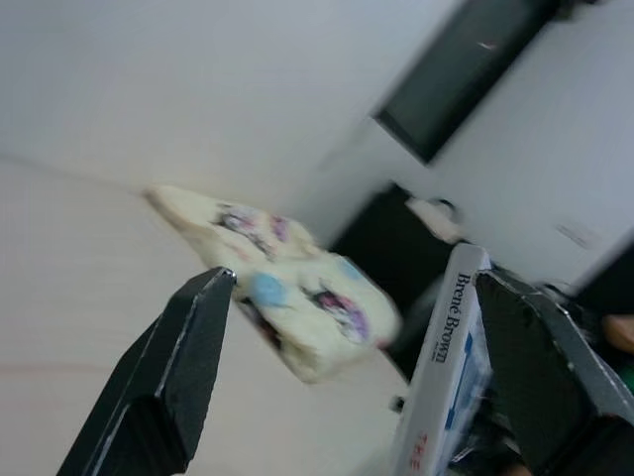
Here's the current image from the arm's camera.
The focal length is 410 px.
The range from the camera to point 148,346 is seven centimetres.
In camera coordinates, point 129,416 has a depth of six centimetres.
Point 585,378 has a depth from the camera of seven centimetres.
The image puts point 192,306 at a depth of eight centimetres.
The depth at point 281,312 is eighty-seven centimetres.
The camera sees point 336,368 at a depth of eighty-nine centimetres.
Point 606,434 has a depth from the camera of seven centimetres.
